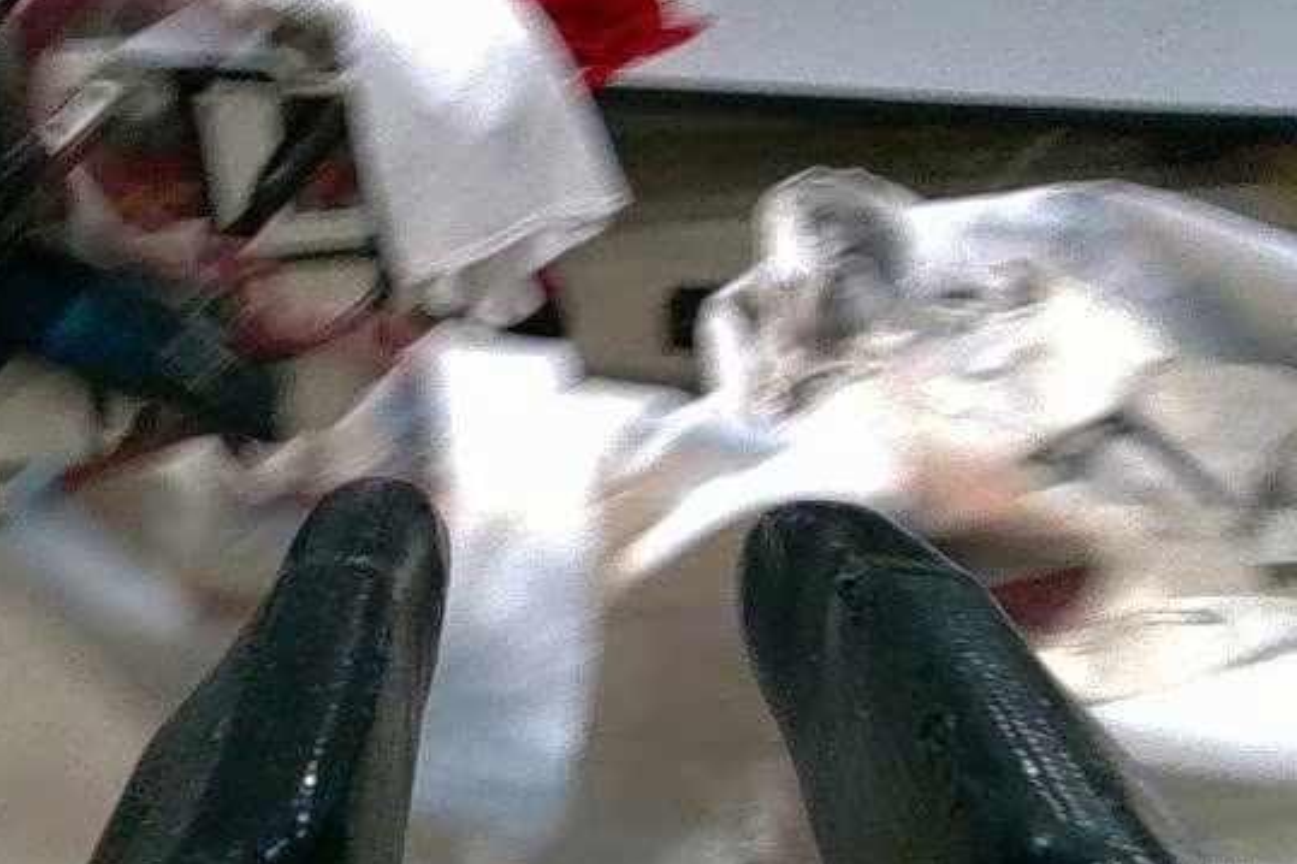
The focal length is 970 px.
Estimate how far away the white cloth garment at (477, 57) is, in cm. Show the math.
True size: about 20.4 cm
Opposite edges: (353, 133), (545, 17)
Size in the image = sqrt((545 - 353)^2 + (133 - 17)^2) = 224 px
Depth = focal length * true size / size in the image = 970 * 20.4 / 224 = 88.3 cm
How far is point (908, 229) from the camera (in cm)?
53.9
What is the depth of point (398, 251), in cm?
95.1
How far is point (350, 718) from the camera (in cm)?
6.1
